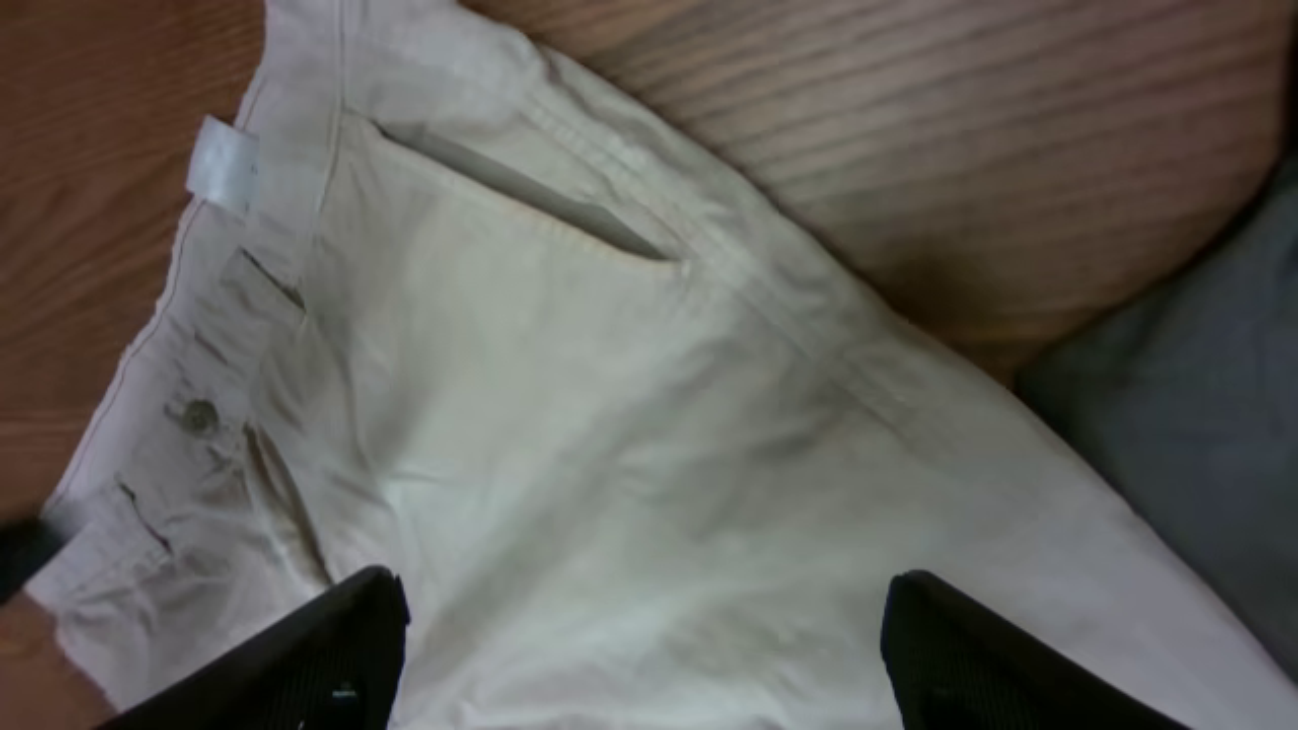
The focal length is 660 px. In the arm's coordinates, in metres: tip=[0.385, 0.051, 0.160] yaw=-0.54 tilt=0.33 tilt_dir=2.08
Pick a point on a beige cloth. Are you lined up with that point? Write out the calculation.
Beige cloth: at (512, 374)
Going straight down, the gripper lands at: (761, 359)
Error right in the picture ≈ -0.098 m
Error up in the picture ≈ -0.015 m
Picture right, in the arm's axes = (cos(yaw), sin(yaw)) = (cos(-0.54), sin(-0.54)) = (0.858, -0.514)
Picture up, in the arm's axes = (-sin(yaw), cos(yaw)) = (0.514, 0.858)
Move = error right × picture right + error up × picture up = -0.098 × (0.858, -0.514) + (-0.015) × (0.514, 0.858) = (-0.092, 0.038) m
Goal = tip + move = (0.385, 0.051) + (-0.092, 0.038) = (0.293, 0.089) m
Length of the move = √((-0.092)² + 0.038²) = 0.100 m
Lined up (within 0.02 m)? 0.100 ≥ 0.02, so no
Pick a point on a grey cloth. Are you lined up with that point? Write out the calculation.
Grey cloth: at (1165, 392)
Going straight down, the gripper lands at: (761, 359)
Error right in the picture ≈ 0.121 m
Error up in the picture ≈ -0.001 m
Picture right, in the arm's axes = (cos(yaw), sin(yaw)) = (cos(-0.54), sin(-0.54)) = (0.858, -0.514)
Picture up, in the arm's axes = (-sin(yaw), cos(yaw)) = (0.514, 0.858)
Move = error right × picture right + error up × picture up = 0.121 × (0.858, -0.514) + (-0.001) × (0.514, 0.858) = (0.103, -0.063) m
Goal = tip + move = (0.385, 0.051) + (0.103, -0.063) = (0.488, -0.012) m
Length of the move = √(0.103² + (-0.063)²) = 0.121 m
Lined up (within 0.02 m)? 0.121 ≥ 0.02, so no
